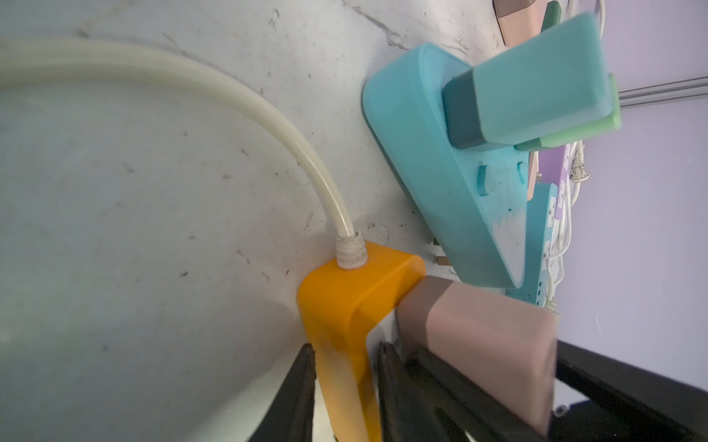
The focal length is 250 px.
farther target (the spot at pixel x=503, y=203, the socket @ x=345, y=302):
The spot at pixel x=503, y=203
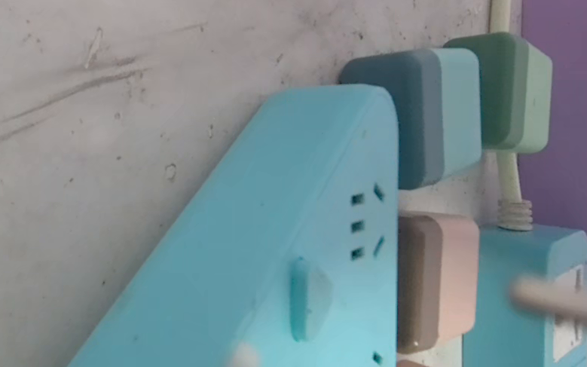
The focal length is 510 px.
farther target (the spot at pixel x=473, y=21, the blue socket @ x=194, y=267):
The spot at pixel x=473, y=21
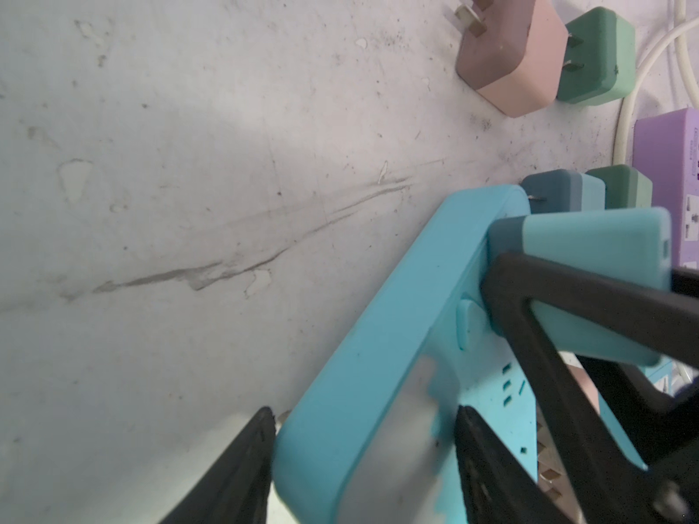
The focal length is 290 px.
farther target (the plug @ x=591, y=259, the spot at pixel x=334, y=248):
The spot at pixel x=334, y=248
